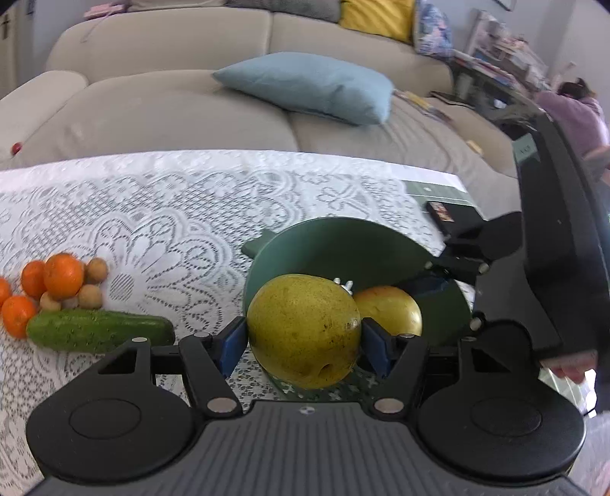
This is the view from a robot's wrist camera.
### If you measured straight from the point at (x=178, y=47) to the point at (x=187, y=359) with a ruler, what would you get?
118.0 cm

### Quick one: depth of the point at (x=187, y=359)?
8.0 cm

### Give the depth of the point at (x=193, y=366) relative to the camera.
7.7 cm

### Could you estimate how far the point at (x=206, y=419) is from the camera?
5.7 cm

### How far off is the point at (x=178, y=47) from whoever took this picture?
79.3 cm

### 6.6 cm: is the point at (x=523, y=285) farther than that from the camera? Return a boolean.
true

